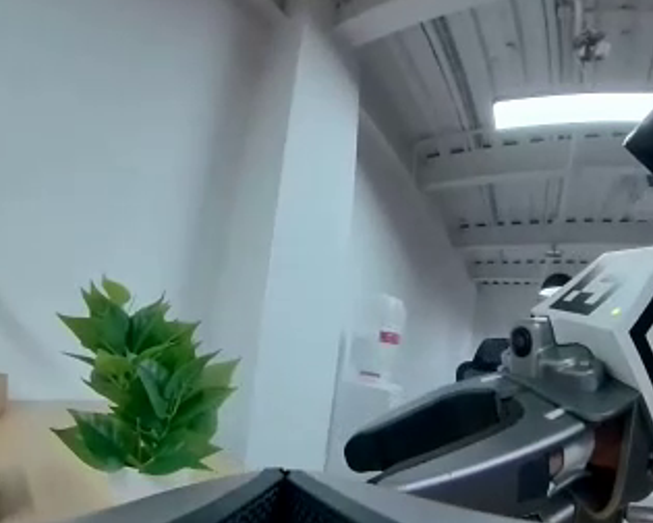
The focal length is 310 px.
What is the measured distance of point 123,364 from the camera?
0.25 m

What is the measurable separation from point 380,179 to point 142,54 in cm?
172.8

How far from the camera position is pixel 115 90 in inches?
31.77

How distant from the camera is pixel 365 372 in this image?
1.42 m

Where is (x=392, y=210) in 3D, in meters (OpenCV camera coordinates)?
(0.508, -0.394, 2.447)

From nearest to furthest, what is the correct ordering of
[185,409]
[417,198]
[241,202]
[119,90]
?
[185,409]
[119,90]
[241,202]
[417,198]

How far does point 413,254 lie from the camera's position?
278.0 cm

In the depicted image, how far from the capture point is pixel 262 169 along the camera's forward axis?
114.8 centimetres

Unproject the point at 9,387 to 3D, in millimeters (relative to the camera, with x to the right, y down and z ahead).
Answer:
(-759, 266, 482)

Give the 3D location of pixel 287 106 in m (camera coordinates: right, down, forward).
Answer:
(-0.139, -0.603, 1.188)

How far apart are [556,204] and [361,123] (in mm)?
2691

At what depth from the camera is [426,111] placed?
2436 mm

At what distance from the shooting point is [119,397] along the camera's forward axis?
24.4 centimetres

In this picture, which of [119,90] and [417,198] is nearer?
[119,90]

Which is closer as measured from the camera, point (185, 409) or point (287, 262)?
point (185, 409)

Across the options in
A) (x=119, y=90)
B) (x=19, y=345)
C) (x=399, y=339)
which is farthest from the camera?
(x=399, y=339)

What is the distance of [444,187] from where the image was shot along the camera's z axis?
288.9 centimetres

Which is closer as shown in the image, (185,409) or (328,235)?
(185,409)

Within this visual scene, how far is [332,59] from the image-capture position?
1.47 metres

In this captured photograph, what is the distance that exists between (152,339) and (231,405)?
0.71 meters

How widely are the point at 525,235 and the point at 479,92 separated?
2414 mm

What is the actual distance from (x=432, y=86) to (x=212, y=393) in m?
2.51

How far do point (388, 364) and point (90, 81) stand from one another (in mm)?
1598
